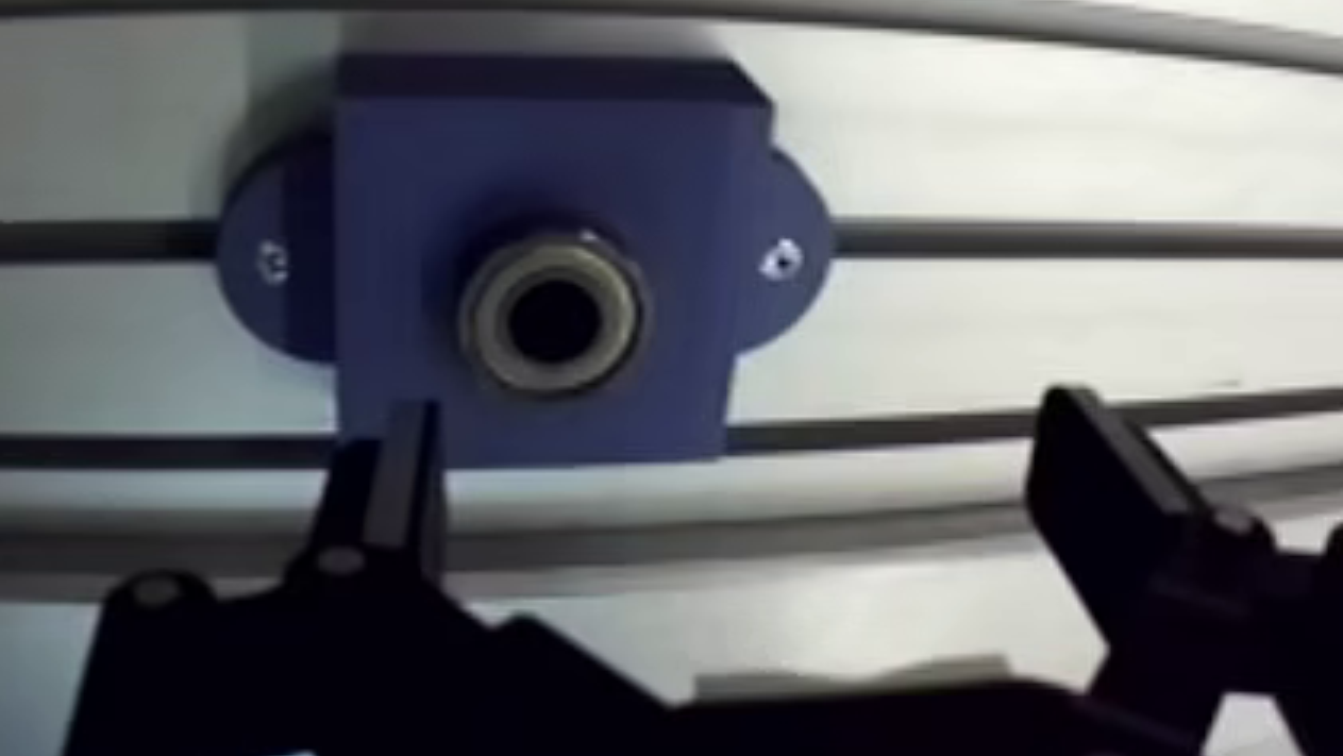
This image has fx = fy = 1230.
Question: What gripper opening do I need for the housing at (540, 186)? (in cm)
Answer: 7.6 centimeters

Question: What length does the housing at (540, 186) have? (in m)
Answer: 0.119 meters

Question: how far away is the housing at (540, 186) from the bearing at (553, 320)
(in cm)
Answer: 2.5 centimeters

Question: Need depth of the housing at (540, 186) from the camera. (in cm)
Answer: 20.7 centimeters

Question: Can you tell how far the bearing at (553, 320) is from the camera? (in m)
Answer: 0.216 meters

